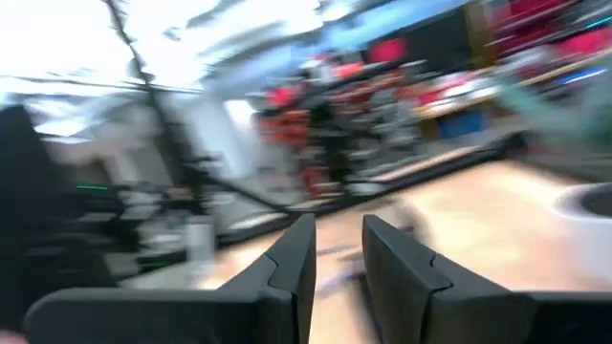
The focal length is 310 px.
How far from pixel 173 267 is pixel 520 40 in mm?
4496

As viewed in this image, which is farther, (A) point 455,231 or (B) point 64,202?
(B) point 64,202

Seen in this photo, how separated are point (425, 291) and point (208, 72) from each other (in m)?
4.597

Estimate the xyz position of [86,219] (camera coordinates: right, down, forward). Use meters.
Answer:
(-0.506, 0.105, 0.700)

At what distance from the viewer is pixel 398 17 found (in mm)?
3983

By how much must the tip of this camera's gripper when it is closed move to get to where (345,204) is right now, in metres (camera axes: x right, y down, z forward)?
(0.084, 0.057, 0.657)

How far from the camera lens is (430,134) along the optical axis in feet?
8.196

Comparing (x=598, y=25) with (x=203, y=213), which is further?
(x=598, y=25)

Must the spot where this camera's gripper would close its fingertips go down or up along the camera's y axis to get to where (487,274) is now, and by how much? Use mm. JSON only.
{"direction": "down", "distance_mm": 107}

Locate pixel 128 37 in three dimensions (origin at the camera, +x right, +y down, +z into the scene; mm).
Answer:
(-406, -309, 694)

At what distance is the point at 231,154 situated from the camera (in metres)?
4.376

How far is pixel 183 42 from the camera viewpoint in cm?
410.7

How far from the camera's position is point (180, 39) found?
160.96 inches

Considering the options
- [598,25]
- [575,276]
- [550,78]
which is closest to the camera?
[575,276]

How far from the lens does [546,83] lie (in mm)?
2050

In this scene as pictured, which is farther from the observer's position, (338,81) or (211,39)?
(211,39)

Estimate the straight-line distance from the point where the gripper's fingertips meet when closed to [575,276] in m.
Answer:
0.365

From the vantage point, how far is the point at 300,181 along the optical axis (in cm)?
282.5

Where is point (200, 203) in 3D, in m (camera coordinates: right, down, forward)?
(-0.266, 0.074, 0.767)

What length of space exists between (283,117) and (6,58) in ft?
10.515

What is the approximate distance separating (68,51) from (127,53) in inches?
154.07

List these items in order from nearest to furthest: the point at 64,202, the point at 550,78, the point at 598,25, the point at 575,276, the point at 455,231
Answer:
the point at 575,276
the point at 455,231
the point at 64,202
the point at 550,78
the point at 598,25

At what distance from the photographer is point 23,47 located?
337.7cm

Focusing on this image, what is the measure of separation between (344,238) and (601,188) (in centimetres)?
39.6

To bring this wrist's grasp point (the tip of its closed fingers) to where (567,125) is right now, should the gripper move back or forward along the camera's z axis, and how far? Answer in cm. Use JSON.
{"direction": "forward", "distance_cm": 20.1}

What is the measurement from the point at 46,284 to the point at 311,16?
4152mm

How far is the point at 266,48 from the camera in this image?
4.150 meters
